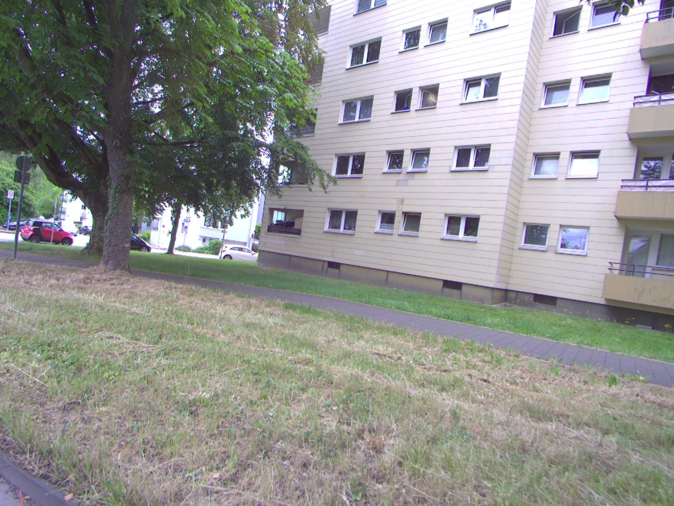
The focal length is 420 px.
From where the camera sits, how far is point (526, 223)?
16.7 meters

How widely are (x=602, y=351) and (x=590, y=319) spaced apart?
6.61m

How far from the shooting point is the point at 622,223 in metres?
14.7

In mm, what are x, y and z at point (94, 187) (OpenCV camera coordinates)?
(-10959, -2835, 18239)

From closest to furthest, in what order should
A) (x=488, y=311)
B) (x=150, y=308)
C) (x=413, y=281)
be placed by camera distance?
(x=150, y=308), (x=488, y=311), (x=413, y=281)

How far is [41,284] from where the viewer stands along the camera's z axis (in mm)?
7230

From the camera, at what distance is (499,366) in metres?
5.86

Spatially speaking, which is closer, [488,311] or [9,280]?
[9,280]

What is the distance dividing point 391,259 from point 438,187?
350 cm

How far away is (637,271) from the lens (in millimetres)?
15244

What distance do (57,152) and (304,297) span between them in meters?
14.7

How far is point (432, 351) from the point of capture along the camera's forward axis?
636cm

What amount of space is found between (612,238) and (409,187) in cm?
755

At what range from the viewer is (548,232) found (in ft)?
53.0

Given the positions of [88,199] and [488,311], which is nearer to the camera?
[488,311]

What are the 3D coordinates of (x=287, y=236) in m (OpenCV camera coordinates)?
(-2.76, -0.85, 22.71)

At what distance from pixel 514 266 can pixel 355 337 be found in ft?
40.3

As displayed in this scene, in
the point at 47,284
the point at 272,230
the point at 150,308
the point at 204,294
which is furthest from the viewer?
the point at 272,230

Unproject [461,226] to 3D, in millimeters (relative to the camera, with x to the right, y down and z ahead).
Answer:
(4920, -994, 16769)

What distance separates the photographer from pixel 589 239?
15.3 m

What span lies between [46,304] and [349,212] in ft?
53.2

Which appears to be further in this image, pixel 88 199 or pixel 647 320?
pixel 88 199

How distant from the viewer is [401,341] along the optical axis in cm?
681
